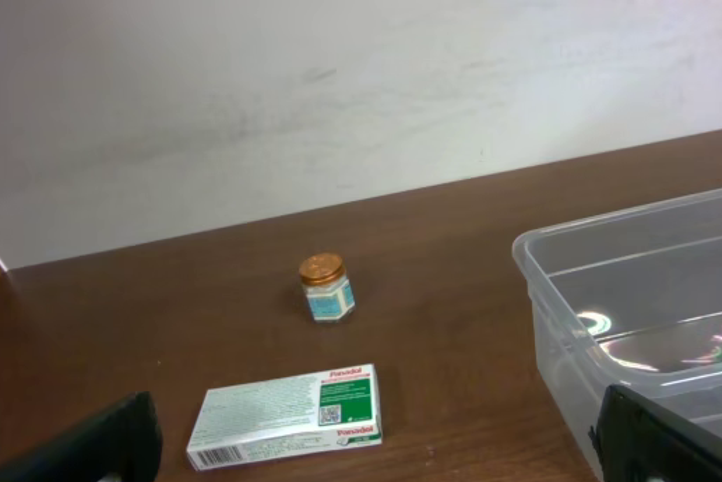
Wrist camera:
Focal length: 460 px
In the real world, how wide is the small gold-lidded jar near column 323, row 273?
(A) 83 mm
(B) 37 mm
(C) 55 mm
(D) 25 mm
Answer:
B
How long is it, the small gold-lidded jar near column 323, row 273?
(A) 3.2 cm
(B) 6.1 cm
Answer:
B
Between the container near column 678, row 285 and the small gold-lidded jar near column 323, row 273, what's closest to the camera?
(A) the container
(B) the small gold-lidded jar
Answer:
A
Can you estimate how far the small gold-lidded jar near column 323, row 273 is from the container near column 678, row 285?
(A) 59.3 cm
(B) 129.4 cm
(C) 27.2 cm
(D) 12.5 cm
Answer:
C
